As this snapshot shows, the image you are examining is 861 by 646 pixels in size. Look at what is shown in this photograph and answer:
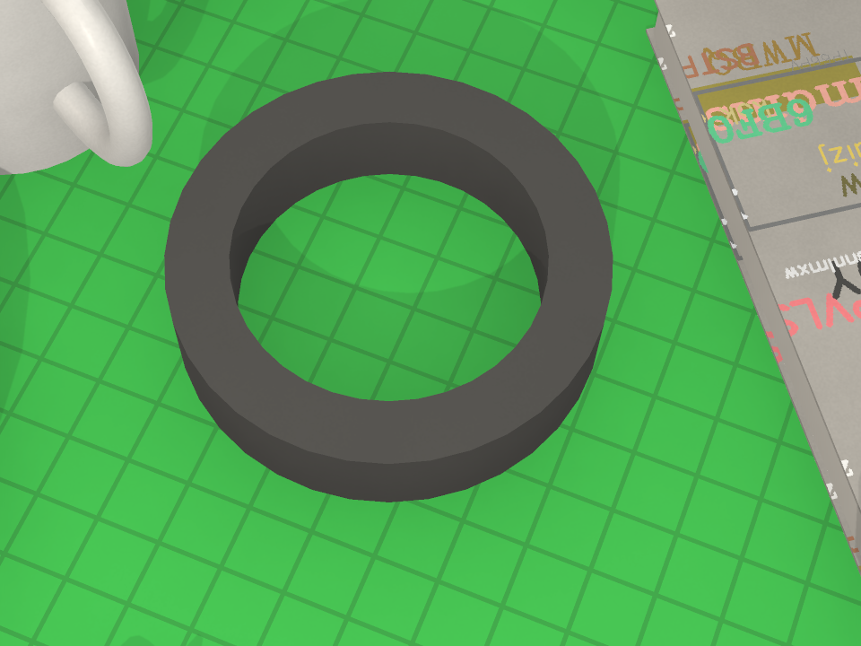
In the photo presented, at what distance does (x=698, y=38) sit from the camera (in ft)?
1.394

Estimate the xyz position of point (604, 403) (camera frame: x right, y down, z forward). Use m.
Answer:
(0.042, 0.020, 0.394)

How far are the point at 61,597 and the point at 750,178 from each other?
19.6cm

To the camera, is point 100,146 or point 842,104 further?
point 842,104

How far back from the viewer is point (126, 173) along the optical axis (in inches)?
16.57

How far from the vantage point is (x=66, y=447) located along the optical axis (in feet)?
1.265

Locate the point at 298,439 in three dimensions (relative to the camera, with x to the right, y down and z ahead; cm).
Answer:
(-3.0, 2.6, 36.2)

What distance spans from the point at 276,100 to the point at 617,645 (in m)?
0.157

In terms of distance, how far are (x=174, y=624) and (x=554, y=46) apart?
0.615 feet

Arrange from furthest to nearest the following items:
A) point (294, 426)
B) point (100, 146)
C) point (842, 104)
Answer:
point (842, 104)
point (100, 146)
point (294, 426)

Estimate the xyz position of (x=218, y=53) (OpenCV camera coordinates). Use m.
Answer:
(-0.058, -0.073, 0.439)

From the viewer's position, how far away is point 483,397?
1.205 ft

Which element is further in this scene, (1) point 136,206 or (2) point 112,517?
(1) point 136,206

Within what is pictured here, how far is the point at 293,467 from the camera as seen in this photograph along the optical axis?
374 millimetres

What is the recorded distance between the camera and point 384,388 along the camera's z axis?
394mm

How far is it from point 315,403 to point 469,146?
0.262 feet

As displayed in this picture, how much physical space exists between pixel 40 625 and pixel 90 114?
12.4cm

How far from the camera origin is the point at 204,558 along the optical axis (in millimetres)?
374

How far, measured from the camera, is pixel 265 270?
40.9 centimetres

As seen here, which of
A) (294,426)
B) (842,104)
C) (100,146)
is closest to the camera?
(294,426)

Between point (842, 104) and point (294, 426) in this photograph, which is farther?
point (842, 104)

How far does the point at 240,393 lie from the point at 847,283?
149mm

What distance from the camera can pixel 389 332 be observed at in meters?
0.401
